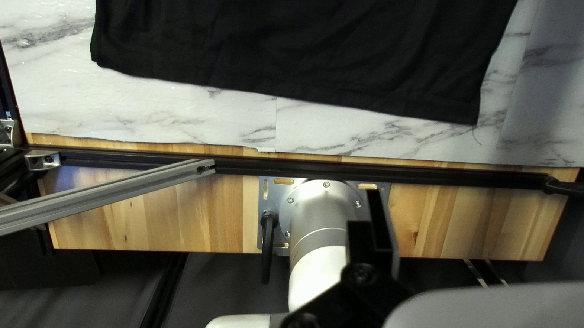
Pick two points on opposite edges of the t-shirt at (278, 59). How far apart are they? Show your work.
Real span ≈ 47.2 cm
Edge pixels: (92, 59), (490, 59)
Span in pixels = 490 - 92 = 398 px
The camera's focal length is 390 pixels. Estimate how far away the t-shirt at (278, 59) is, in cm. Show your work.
Distance from the camera = focal length * real span / span in pixels = 390 * 47.2 / 398 = 46.3 cm
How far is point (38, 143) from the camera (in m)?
0.493
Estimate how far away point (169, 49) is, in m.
0.452
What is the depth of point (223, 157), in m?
0.521
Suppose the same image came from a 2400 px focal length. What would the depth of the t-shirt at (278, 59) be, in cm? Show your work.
Distance from the camera = focal length * real span / span in pixels = 2400 * 47.2 / 398 = 284.6 cm
